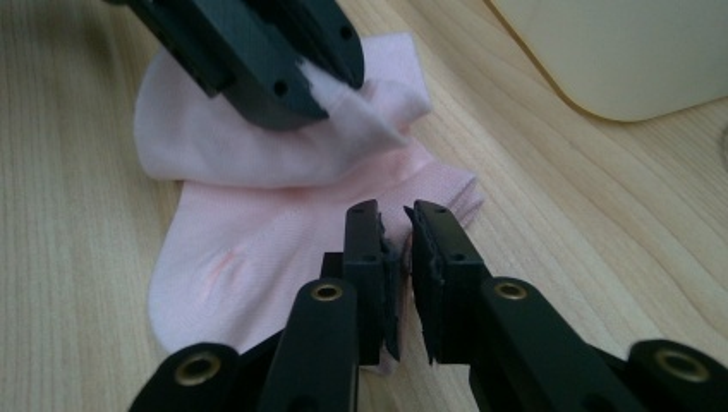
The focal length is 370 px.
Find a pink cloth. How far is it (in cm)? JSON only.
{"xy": [273, 184], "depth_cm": 10.2}
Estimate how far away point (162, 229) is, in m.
0.120
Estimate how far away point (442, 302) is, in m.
0.067
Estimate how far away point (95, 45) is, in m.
0.161
